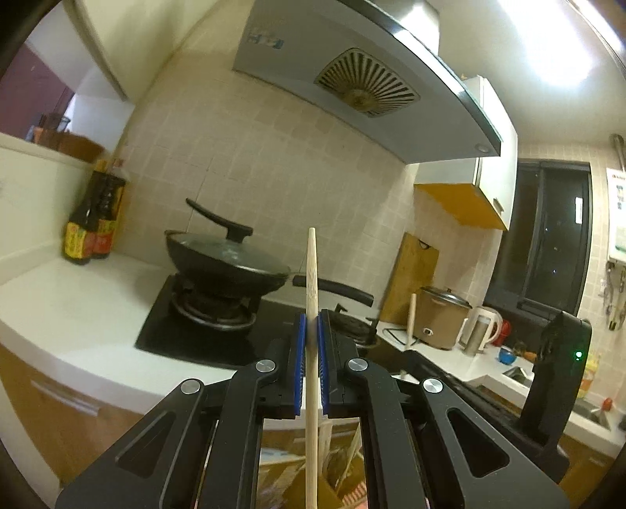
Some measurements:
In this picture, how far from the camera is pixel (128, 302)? ~391 mm
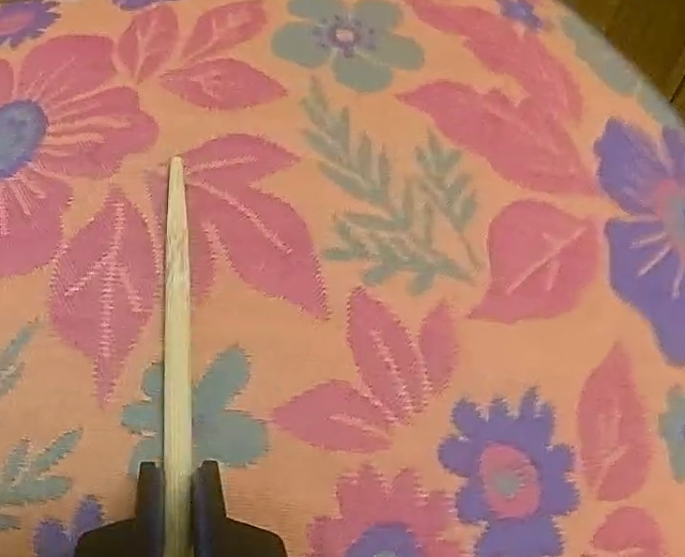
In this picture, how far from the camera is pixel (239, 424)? ~131 mm
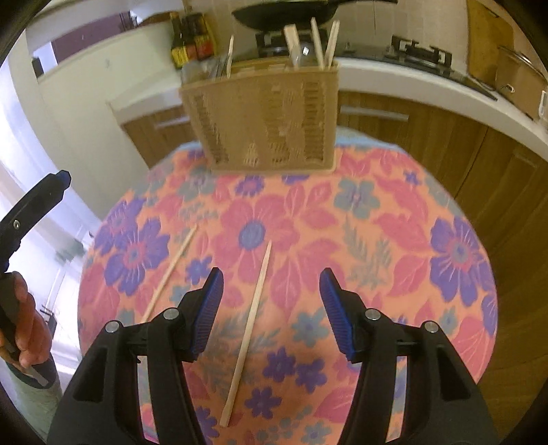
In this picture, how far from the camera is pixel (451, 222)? ~198 mm
